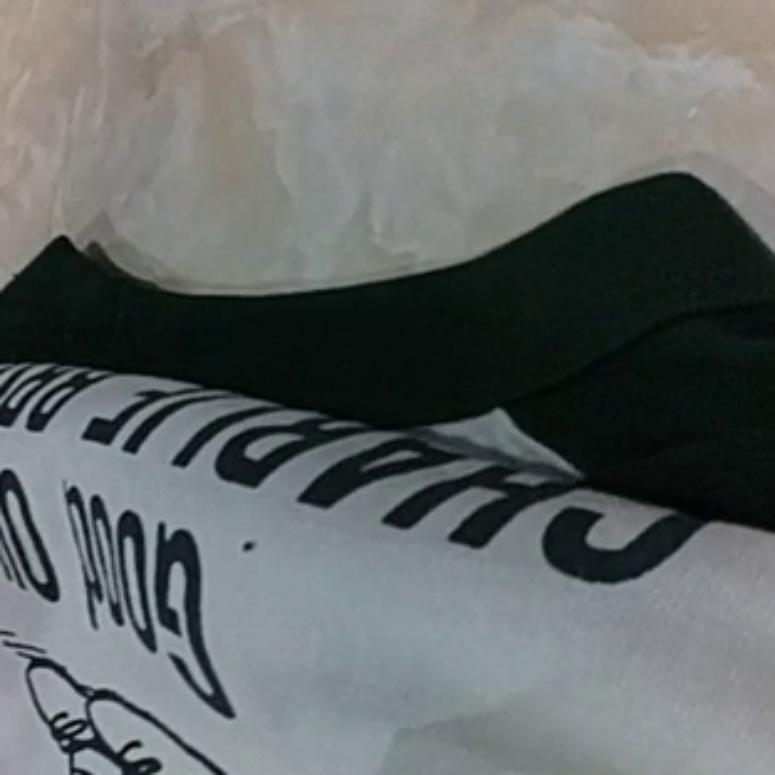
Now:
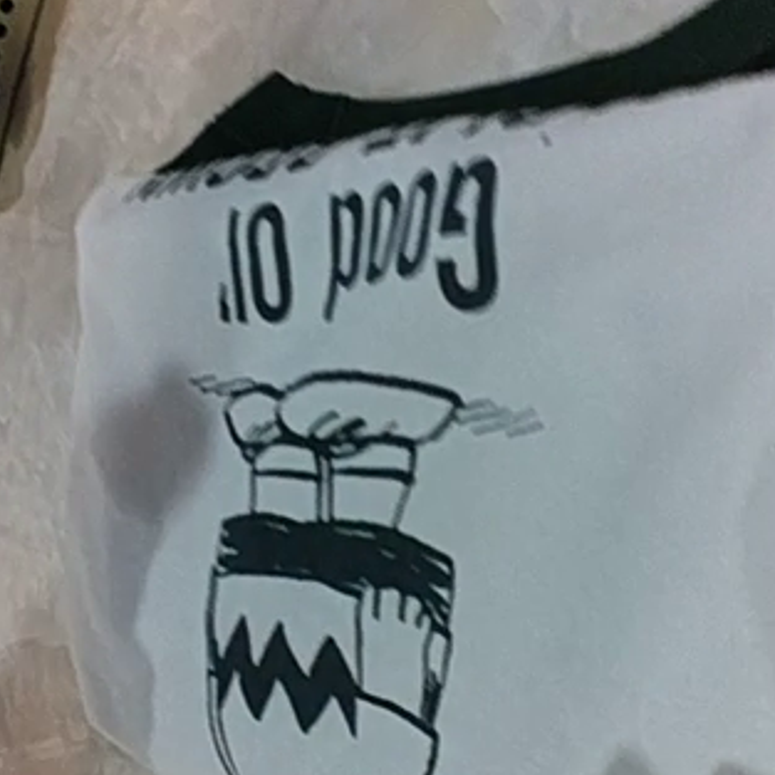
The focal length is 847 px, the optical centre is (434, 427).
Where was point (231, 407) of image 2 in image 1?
[31, 672]
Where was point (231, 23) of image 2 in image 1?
[29, 152]
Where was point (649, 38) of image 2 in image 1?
[468, 255]
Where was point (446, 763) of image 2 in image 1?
out of view
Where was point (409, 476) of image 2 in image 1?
out of view
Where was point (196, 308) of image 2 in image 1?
out of view
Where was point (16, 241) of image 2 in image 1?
out of view
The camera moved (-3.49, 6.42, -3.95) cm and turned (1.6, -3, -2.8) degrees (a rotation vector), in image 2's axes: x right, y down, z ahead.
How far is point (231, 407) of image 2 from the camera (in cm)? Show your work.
Match in image 1: (31, 672)
Lens distortion: too large to triangulate
Estimated depth: about 22.0 cm
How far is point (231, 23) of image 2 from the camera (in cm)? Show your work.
Match in image 1: (29, 152)
Lens distortion: too large to triangulate
Estimated depth: about 28.2 cm
